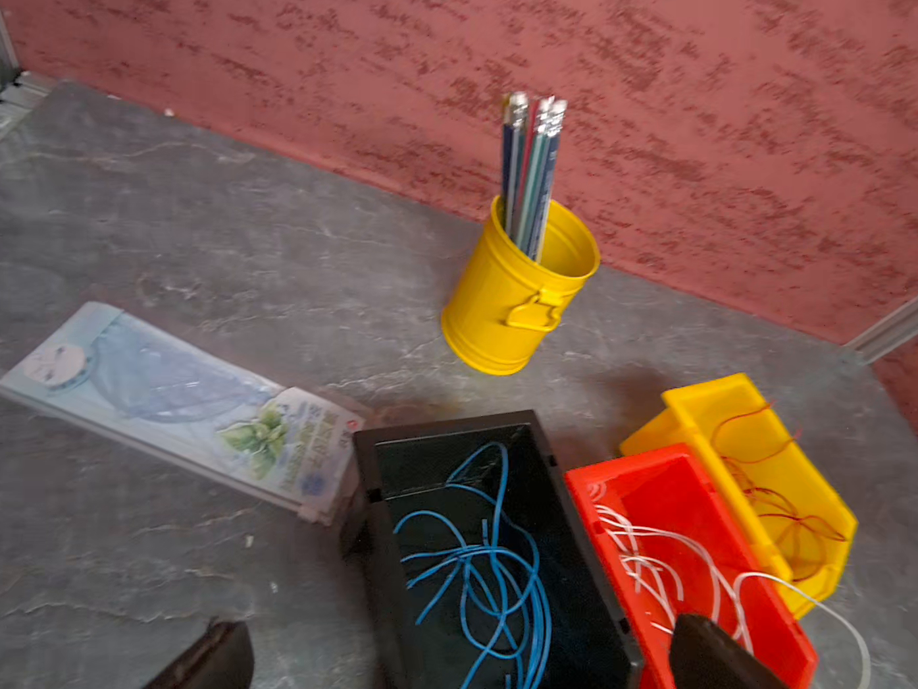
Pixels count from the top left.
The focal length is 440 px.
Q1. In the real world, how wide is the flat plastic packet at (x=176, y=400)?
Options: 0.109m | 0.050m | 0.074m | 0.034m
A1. 0.074m

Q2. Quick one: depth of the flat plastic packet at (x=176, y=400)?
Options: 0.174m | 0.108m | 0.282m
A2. 0.282m

